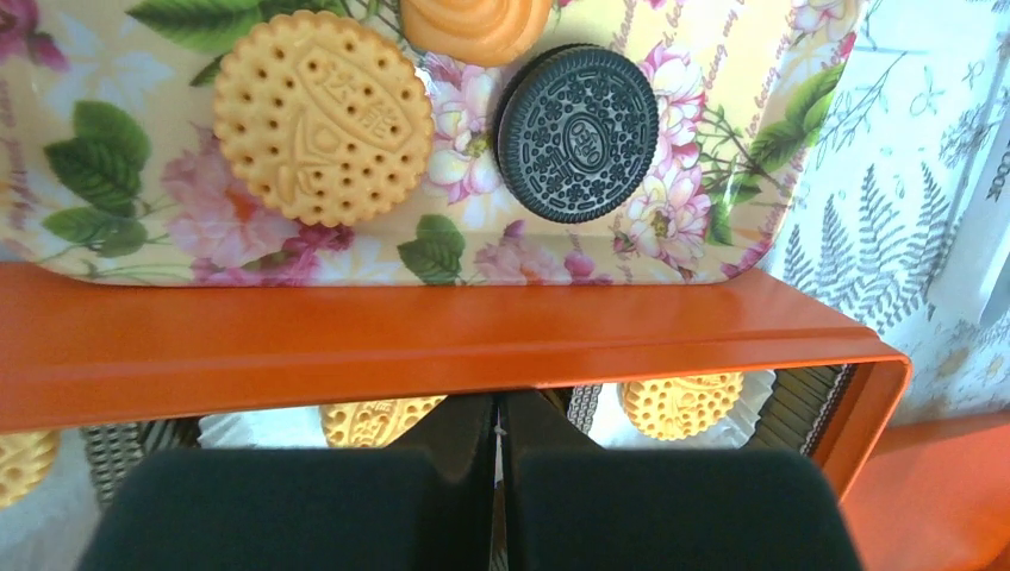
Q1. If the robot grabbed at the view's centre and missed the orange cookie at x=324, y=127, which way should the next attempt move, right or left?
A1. Left

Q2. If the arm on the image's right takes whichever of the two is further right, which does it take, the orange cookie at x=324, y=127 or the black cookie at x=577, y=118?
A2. The black cookie

